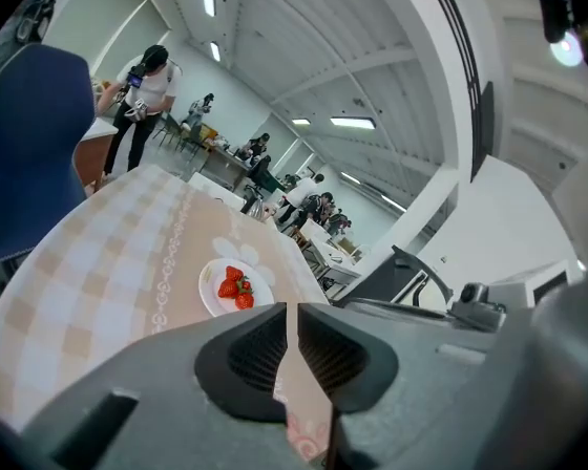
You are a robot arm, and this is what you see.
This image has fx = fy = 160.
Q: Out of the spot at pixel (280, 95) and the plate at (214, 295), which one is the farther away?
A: The spot at pixel (280, 95) is more distant.
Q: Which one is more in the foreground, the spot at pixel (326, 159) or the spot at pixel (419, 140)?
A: Looks like the spot at pixel (419, 140).
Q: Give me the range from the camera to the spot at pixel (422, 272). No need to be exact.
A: I'd estimate 3 feet.
